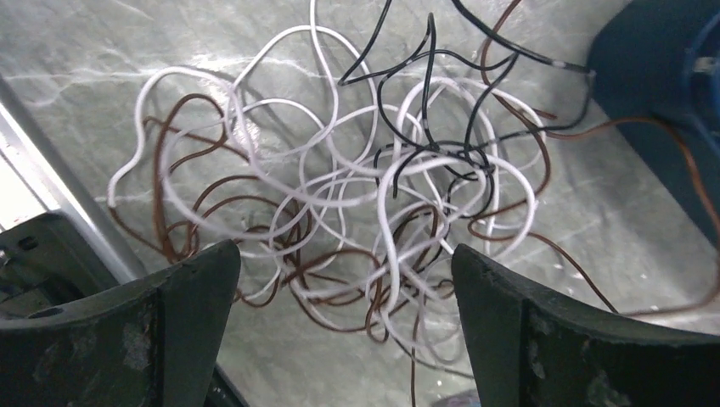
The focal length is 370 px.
[request] How big is the sideways gap from the hand to the dark blue bin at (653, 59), and which way? Answer in millimeters. No need to be exact. Tell me briefly.
[reply] 102 millimeters to the right or so.
[request] What advance is still needed to bring the fingertips level with the dark blue bin? Answer in millimeters. No need to be exact. Tell me briefly.
[reply] About 32 millimeters.
